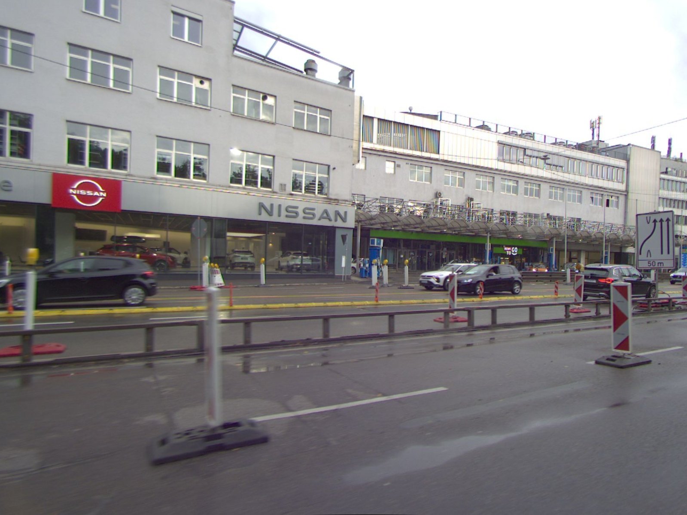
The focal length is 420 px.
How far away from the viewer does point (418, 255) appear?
47.3m

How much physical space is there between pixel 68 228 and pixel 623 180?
69.9 metres

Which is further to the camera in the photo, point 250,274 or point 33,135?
point 250,274

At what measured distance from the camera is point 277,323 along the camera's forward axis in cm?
993

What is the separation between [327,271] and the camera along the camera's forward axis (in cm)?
3079

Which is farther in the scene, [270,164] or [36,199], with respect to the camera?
[270,164]

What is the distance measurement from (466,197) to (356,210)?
65.1ft

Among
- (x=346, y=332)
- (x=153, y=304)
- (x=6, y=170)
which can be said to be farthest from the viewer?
(x=6, y=170)

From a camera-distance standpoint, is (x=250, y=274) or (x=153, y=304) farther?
(x=250, y=274)

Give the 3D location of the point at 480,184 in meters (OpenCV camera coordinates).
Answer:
(16.97, -8.65, 51.40)

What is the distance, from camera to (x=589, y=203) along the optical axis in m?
59.0

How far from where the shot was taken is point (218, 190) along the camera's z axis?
87.0 ft

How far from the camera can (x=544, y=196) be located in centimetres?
5534

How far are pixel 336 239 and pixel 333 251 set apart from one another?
2.91 feet

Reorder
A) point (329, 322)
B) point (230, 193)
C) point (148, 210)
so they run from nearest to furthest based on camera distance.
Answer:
point (329, 322)
point (148, 210)
point (230, 193)

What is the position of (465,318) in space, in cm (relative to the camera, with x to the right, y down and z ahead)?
(290, 139, 990)

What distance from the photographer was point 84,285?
40.1 feet

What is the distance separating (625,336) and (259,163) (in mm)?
26460

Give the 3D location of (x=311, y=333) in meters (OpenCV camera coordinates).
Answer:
(-0.63, 1.43, 8.35)

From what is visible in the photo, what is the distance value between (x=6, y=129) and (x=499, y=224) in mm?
36832

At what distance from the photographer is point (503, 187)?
172 feet

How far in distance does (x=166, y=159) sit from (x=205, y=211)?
4.26m

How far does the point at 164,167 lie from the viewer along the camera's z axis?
2987 cm
